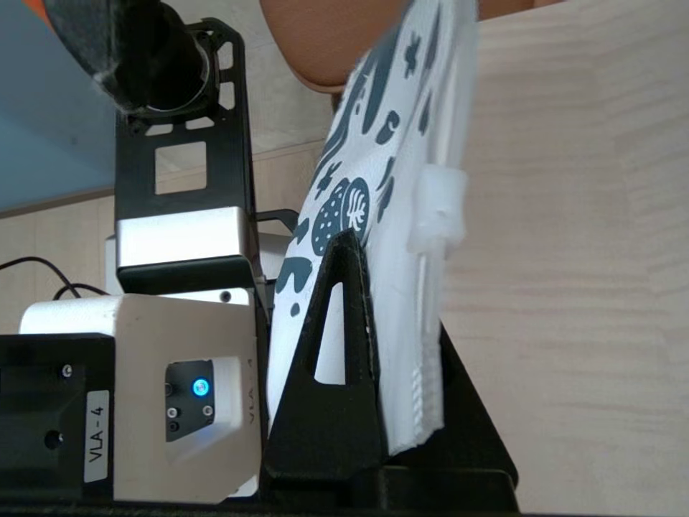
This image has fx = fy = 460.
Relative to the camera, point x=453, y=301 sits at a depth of 28 centimetres.
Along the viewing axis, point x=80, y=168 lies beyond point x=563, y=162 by 87 centimetres.
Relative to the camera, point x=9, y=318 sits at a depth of 133 centimetres.
